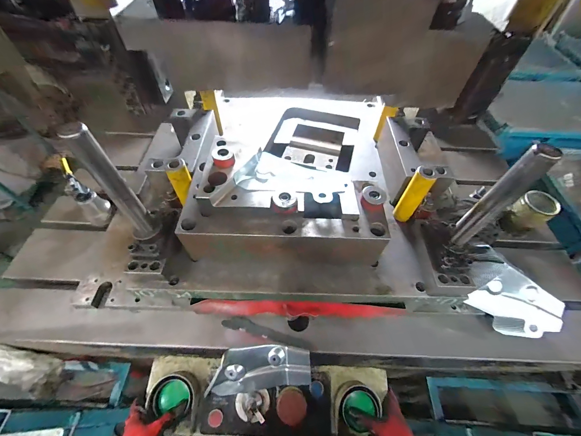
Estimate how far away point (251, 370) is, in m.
0.52
